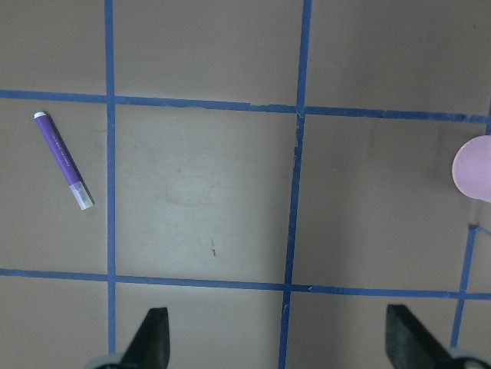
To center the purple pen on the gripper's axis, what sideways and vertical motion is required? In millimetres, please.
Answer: left: 255, up: 69
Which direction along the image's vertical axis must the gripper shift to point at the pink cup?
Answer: up
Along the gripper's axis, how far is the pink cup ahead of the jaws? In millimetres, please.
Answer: 272
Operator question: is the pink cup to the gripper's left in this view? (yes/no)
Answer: No
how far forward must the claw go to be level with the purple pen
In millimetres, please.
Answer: 300
